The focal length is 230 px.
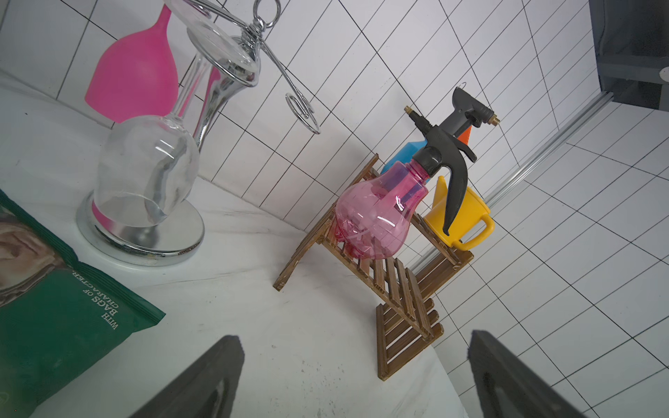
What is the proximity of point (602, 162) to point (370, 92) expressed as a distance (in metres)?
0.721

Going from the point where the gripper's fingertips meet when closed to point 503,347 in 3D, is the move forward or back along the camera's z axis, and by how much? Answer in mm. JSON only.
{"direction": "back", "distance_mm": 20}

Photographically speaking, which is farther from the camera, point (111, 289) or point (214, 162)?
point (214, 162)

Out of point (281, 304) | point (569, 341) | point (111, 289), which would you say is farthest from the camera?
point (569, 341)

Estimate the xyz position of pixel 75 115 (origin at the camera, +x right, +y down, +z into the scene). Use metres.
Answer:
(-0.442, -0.144, 0.385)

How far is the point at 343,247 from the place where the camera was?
0.430 metres

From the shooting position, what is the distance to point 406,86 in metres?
0.577

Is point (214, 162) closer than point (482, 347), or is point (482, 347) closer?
point (482, 347)

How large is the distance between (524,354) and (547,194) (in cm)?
46.4

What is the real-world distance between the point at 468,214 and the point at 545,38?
1.644 feet

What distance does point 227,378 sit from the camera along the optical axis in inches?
3.58

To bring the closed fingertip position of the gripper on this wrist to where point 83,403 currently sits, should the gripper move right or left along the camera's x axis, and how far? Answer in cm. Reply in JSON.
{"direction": "left", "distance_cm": 22.2}

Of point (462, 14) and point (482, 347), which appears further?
point (462, 14)

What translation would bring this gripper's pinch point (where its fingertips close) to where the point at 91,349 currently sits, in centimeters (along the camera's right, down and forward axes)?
(-20.9, 5.8, 9.8)

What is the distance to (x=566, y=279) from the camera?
64.4 cm

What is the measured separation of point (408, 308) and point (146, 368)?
1.278ft

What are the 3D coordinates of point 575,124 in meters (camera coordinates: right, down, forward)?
(0.750, -0.260, 0.759)

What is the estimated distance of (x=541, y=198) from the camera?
76.4 centimetres

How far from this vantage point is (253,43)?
26.3 cm

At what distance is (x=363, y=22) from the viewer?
0.484 m

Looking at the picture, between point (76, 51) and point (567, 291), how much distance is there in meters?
1.128

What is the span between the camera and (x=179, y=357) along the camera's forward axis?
0.875ft

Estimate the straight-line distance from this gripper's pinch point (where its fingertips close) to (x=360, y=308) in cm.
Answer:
55.5

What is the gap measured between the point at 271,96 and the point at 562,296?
34.54 inches

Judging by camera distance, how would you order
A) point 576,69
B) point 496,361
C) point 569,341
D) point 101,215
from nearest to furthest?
point 496,361 < point 101,215 < point 569,341 < point 576,69

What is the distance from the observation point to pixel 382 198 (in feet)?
1.308

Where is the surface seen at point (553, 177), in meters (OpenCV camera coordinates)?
(0.682, -0.098, 0.764)
